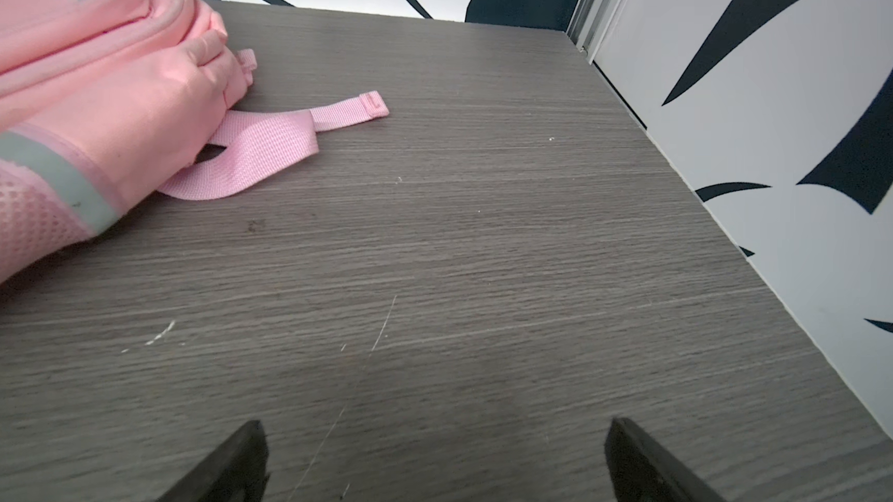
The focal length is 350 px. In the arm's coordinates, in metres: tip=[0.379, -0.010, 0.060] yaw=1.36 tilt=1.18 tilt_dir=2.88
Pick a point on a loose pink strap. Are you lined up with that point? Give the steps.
Loose pink strap: pixel (266, 139)
Where the gripper would land if lowered vertically: (424, 470)
Error right in the image ≈ -0.094 m
Error up in the image ≈ 0.143 m
Image right, in the arm's axes = (cos(yaw), sin(yaw)) = (cos(1.36), sin(1.36)) = (0.209, 0.978)
Image up, in the arm's axes = (-sin(yaw), cos(yaw)) = (-0.978, 0.209)
Move = error right × image right + error up × image up = -0.094 × (0.209, 0.978) + 0.143 × (-0.978, 0.209) = (-0.159, -0.062) m
Target = tip + move = (0.379, -0.010) + (-0.159, -0.062) = (0.220, -0.072) m
Length of the move = √((-0.159)² + (-0.062)²) = 0.171 m
Lined up (within 0.02 m)? 0.171 ≥ 0.02, so no
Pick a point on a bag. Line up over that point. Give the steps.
Bag: pixel (72, 74)
Where the gripper would land if lowered vertically: (424, 470)
Error right in the image ≈ -0.159 m
Error up in the image ≈ 0.125 m
Image right, in the arm's axes = (cos(yaw), sin(yaw)) = (cos(1.36), sin(1.36)) = (0.209, 0.978)
Image up, in the arm's axes = (-sin(yaw), cos(yaw)) = (-0.978, 0.209)
Move = error right × image right + error up × image up = -0.159 × (0.209, 0.978) + 0.125 × (-0.978, 0.209) = (-0.155, -0.129) m
Target = tip + move = (0.379, -0.010) + (-0.155, -0.129) = (0.224, -0.139) m
Length of the move = √((-0.155)² + (-0.129)²) = 0.202 m
Already lined up (within 0.02 m)? 0.202 ≥ 0.02, so no
